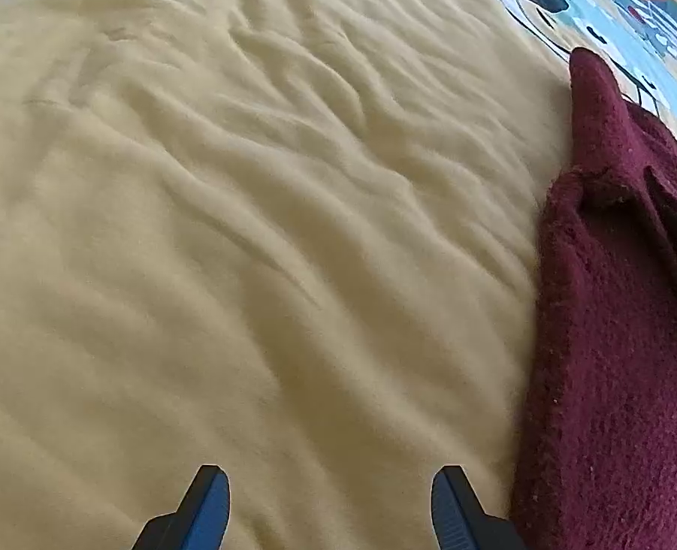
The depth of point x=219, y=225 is 18.7 centimetres.
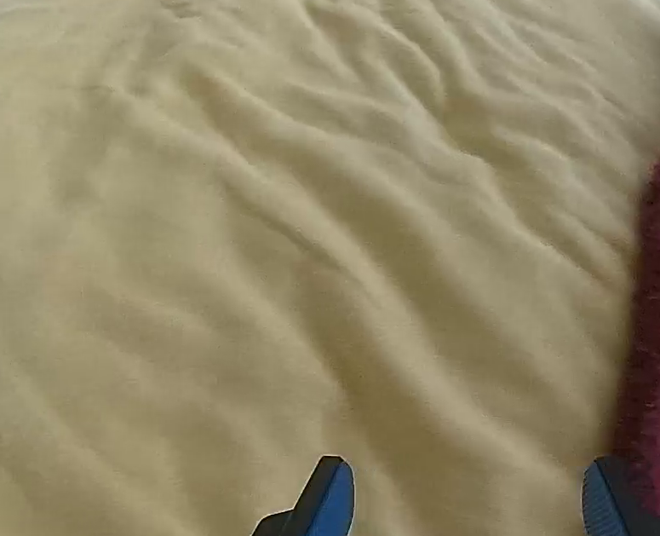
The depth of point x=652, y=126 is 25.3 centimetres.
